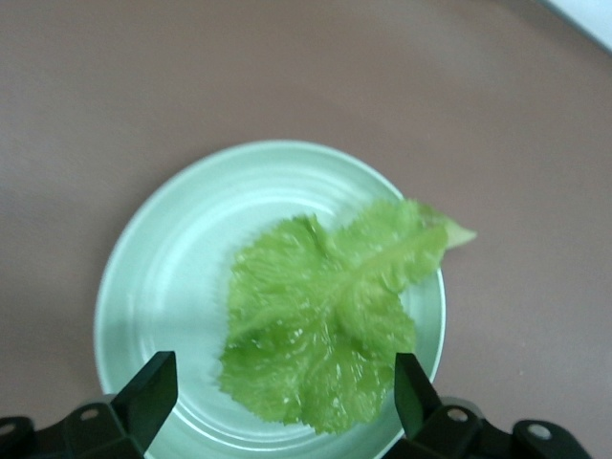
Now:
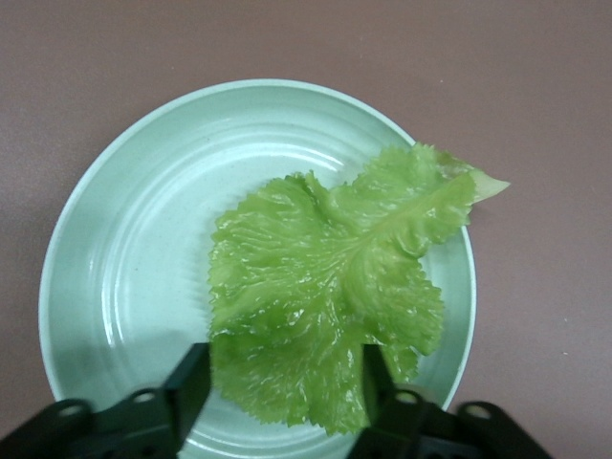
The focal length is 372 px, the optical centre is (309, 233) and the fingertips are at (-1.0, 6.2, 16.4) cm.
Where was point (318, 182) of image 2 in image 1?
[320, 224]
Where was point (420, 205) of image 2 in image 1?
[402, 249]
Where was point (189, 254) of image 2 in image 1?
[211, 280]
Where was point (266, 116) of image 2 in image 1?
[280, 168]
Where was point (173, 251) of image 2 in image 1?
[198, 277]
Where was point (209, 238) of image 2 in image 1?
[229, 269]
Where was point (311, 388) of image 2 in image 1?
[304, 395]
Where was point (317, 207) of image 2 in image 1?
[318, 244]
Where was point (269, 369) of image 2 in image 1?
[272, 378]
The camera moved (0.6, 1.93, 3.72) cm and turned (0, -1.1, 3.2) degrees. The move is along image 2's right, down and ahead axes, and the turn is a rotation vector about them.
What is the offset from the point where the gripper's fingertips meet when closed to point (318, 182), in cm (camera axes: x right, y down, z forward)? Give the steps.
Match in image 1: (320, 224)
Lens distortion: small
Corrected for the turn = (320, 224) rotated by (0, 1.1, -3.2) degrees = (327, 223)
Shift in y = 223 − 182 = 41 px
Pixels from centre = 223 − 233 = -10 px
Depth = (focal length × move down − pixels from centre × move ahead) ÷ shift = (372 × 1.93 − (-10) × 3.72) ÷ 41 = (717.96 − (-37.2)) ÷ 41 = 755.16 ÷ 41 = 18.4 cm
Right of the camera = (x − centre x) × depth ÷ focal length = (318 − 309) × 18.4 ÷ 372 = 0.4 cm
Down from the camera = (y − centre y) × depth ÷ focal length = (182 − 233) × 18.4 ÷ 372 = -2.5 cm
From the fingertips = (right, down, depth) − fingertips = (0.4, -2.5, 18.4) − (-1.0, 6.2, 16.4) = (1.4, -8.7, 2.0) cm
Would closing now pinch that exact spot? no
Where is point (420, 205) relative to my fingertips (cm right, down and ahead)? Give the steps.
Match in image 1: (402, 249)
Lens distortion: small
Corrected for the turn = (402, 249) rotated by (0, 1.1, -3.2) degrees = (410, 244)
Shift in y = 244 − 205 = 39 px
Pixels from centre = 244 − 233 = 11 px
Depth = (focal length × move down − pixels from centre × move ahead) ÷ shift = (372 × 1.93 − 11 × 3.72) ÷ 39 = (717.96 − 40.92) ÷ 39 = 677.04 ÷ 39 = 17.4 cm
Right of the camera = (x − centre x) × depth ÷ focal length = (420 − 309) × 17.4 ÷ 372 = 5.2 cm
Down from the camera = (y − centre y) × depth ÷ focal length = (205 − 233) × 17.4 ÷ 372 = -1.3 cm
From the fingertips = (right, down, depth) − fingertips = (5.2, -1.3, 17.4) − (-1.0, 6.2, 16.4) = (6.2, -7.5, 1.0) cm
Would closing now pinch that exact spot? no
